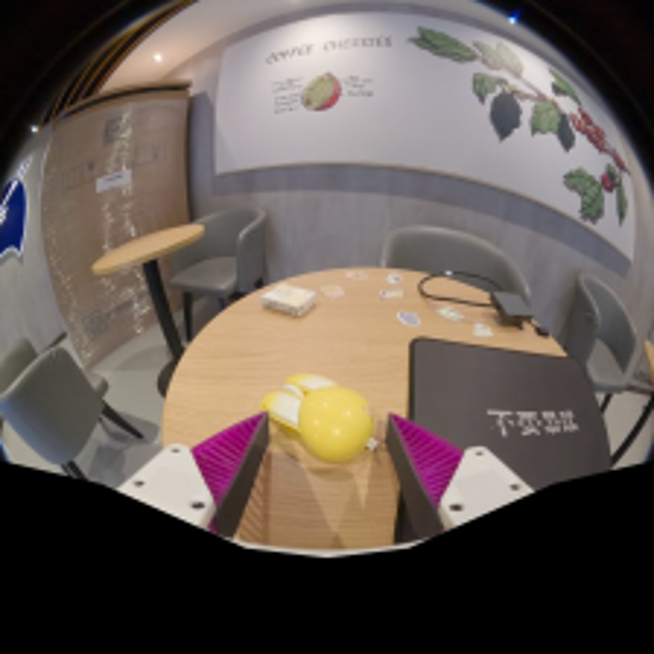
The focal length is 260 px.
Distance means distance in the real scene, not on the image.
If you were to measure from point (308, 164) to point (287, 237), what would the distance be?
1.622 ft

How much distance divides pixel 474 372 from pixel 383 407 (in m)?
0.118

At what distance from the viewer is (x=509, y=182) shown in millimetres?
843

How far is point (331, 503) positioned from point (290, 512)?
0.029 metres

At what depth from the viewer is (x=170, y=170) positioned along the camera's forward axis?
1.344 m

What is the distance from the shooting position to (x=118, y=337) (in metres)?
1.458

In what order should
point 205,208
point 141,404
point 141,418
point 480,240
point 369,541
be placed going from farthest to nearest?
point 205,208 > point 141,404 > point 141,418 > point 480,240 > point 369,541

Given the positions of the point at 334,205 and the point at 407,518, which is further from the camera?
the point at 334,205

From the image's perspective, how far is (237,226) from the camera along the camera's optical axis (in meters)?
1.587

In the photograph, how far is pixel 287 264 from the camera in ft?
5.452

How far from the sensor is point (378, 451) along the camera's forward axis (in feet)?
0.599

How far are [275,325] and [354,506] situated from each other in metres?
0.242

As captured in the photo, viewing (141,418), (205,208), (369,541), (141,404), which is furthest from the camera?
(205,208)

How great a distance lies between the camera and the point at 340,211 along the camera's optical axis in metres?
1.334

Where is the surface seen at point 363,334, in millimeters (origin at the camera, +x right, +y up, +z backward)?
(45, -10, -316)

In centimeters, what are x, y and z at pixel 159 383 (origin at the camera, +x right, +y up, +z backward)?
(-98.6, -33.9, -123.1)

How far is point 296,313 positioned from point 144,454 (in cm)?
120.5

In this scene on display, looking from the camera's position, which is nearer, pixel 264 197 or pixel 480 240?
pixel 480 240

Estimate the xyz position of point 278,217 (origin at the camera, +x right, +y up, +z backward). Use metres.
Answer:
(-0.307, 0.685, -1.495)

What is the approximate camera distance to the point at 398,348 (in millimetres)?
292

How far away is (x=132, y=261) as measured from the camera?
0.641 meters

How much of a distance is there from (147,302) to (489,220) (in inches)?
92.96

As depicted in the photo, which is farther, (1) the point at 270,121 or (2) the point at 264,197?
(2) the point at 264,197
